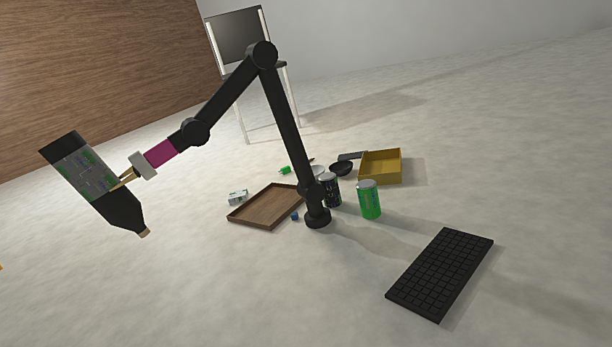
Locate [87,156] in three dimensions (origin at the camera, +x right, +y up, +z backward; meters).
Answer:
(-0.515, 0.041, -0.752)

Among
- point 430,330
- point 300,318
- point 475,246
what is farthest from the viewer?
point 475,246

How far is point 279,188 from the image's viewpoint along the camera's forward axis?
1.441 meters

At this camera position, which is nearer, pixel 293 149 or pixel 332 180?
pixel 293 149

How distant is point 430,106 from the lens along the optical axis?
2.004 metres

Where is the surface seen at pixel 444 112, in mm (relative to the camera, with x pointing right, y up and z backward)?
(798, 351, -1840)

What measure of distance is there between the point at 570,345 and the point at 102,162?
1.046m

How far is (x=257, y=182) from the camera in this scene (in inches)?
61.60

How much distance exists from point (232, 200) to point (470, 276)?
97.1 cm

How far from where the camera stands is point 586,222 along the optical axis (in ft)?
2.680

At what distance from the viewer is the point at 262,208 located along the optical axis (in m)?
1.304

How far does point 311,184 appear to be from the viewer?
102.8 cm

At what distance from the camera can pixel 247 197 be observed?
141.7cm

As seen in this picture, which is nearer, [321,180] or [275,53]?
[275,53]

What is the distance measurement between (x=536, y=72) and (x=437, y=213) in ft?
5.809

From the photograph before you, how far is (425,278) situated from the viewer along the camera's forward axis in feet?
2.474

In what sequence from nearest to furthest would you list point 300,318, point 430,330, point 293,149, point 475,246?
1. point 430,330
2. point 300,318
3. point 475,246
4. point 293,149

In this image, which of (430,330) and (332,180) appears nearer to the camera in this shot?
(430,330)

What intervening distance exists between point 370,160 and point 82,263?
126.4 centimetres

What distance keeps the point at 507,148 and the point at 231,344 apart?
121.8cm

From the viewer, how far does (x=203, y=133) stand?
0.868m

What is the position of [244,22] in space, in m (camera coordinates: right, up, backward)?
(-0.444, 1.087, -2.301)

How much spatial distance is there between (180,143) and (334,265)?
1.763ft
